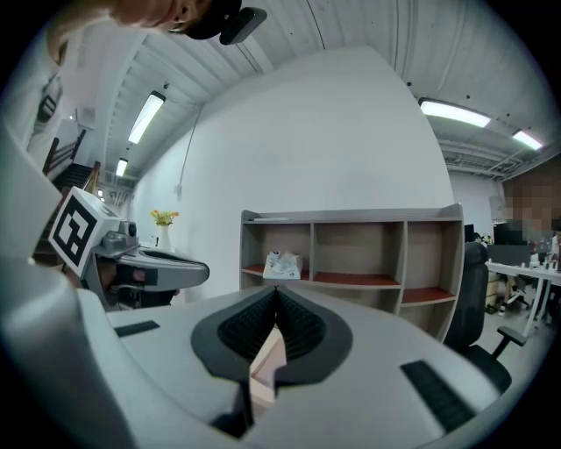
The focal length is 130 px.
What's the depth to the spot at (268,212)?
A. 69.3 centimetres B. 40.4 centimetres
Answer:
A.
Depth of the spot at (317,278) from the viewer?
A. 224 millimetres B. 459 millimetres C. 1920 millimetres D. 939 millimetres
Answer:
B.
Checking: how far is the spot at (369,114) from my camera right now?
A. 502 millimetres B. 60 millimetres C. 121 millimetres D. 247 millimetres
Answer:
A.
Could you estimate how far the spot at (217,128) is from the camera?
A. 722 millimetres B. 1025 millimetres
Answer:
B.
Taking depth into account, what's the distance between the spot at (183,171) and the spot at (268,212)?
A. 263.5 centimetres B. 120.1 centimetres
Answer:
B.
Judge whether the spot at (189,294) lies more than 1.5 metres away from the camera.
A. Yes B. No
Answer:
B.
